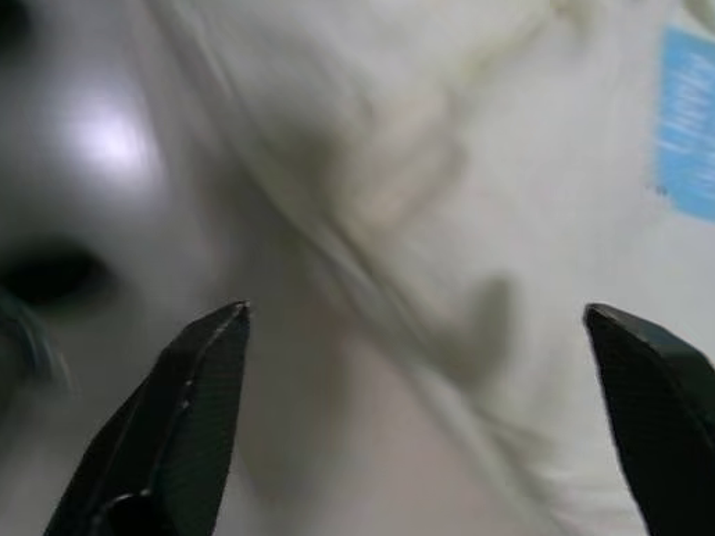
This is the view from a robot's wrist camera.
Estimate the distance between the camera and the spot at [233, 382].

approx. 10.0 centimeters

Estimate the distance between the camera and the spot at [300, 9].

approx. 18.8 centimeters

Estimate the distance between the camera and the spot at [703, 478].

approx. 7.5 centimeters

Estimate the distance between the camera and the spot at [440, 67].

approx. 19.0 centimeters

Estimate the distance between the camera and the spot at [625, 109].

approx. 19.7 centimeters

